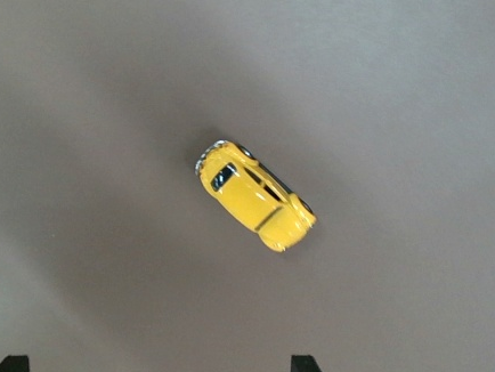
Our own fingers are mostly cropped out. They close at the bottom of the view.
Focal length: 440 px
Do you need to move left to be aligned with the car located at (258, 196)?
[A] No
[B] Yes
[A] No
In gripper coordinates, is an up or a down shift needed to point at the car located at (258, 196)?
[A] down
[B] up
[B] up
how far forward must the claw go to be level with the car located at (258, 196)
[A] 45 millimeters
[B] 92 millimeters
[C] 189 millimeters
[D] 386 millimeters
[C] 189 millimeters
